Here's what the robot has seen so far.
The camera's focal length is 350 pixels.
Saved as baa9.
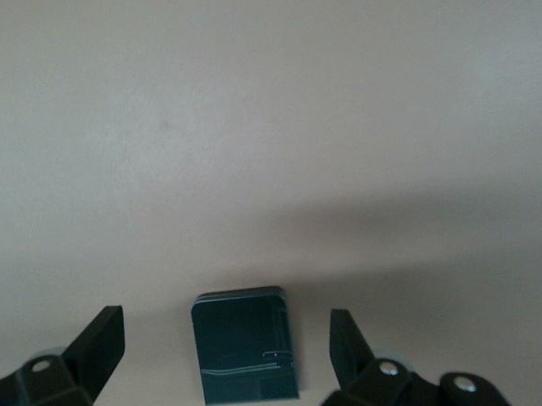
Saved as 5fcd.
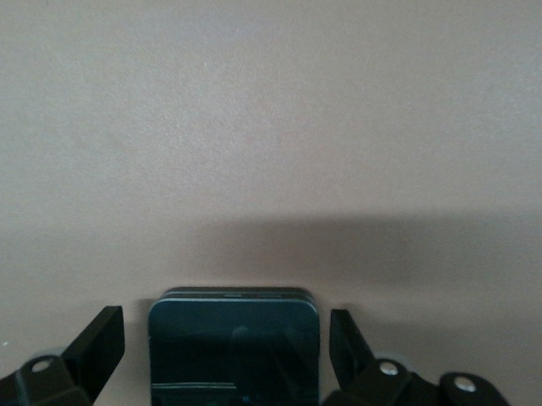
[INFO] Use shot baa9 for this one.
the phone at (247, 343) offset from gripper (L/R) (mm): 8 to the right
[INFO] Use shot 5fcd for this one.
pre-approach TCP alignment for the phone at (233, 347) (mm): 2 to the right, 3 down
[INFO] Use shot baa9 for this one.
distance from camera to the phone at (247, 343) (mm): 258
